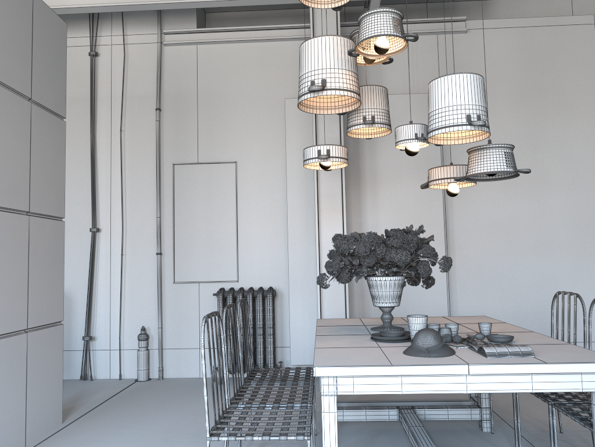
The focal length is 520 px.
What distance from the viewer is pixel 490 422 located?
143 inches

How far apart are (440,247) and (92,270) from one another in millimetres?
3765

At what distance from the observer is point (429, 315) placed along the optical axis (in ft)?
17.6

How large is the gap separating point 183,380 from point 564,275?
13.8 ft

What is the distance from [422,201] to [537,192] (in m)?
1.28

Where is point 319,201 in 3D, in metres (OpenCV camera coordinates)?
(0.22, -0.21, 5.05)

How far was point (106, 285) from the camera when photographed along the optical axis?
5.72m

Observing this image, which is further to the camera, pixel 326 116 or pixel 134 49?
pixel 134 49

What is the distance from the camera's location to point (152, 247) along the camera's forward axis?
5729mm

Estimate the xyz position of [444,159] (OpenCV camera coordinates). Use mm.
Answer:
(1609, -704, 5651)

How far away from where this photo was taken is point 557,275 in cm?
550

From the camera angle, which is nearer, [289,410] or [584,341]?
[289,410]

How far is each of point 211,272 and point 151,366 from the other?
1214 millimetres

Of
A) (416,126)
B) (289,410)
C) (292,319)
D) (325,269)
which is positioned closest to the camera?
(289,410)

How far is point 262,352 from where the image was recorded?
5.25 metres

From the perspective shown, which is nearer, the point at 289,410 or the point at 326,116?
the point at 289,410

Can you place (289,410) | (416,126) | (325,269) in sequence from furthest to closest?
1. (325,269)
2. (416,126)
3. (289,410)

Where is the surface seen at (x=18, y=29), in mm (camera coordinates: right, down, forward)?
(-1944, -1352, 3595)

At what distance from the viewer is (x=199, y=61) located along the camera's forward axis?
19.2 ft

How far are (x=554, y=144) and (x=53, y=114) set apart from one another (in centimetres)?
496

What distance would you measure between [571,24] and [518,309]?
10.5 feet

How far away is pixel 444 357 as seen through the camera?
2.21m

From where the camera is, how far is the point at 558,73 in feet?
18.6
